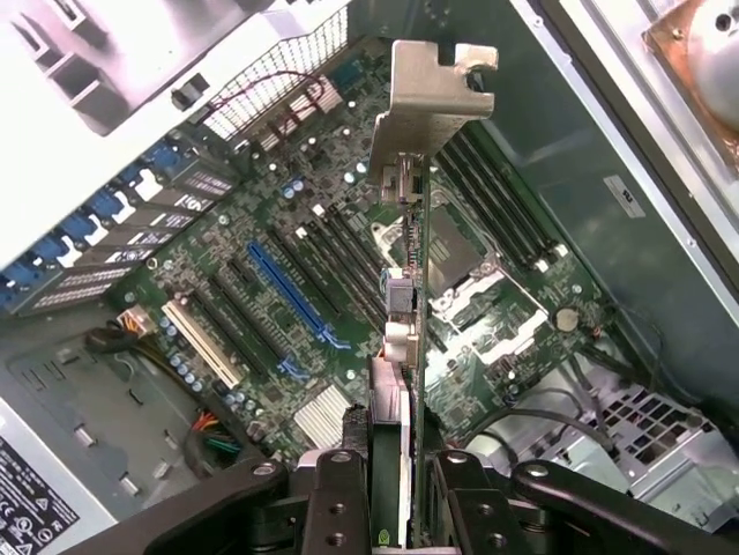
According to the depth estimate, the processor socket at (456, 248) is 376 millimeters from the camera.
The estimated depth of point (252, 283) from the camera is 372 millimeters.
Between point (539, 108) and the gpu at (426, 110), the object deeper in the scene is point (539, 108).
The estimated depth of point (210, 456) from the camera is 327 millimeters.
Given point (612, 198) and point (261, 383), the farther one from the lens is point (261, 383).
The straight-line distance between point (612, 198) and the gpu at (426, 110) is 211 millimeters.
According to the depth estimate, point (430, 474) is 111 millimeters from the camera.
